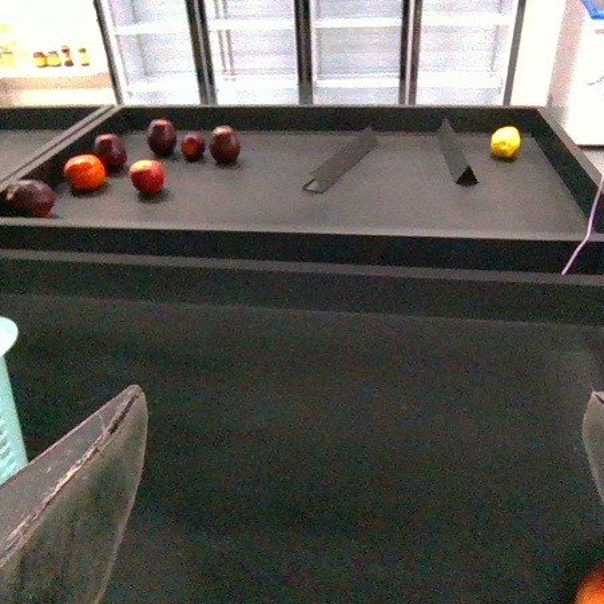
Prompt: What's the camera's distance to the apple at x=147, y=173? [meters] Return JSON.
Response: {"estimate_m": 1.131}

Prompt: Before I do anything, I need to know how wide the apple at x=147, y=173 is. [meters] Return JSON.
Response: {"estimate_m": 0.069}

Prompt: How far away does the lemon sit from the point where this was shot? [meters] Return JSON.
Response: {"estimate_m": 1.246}

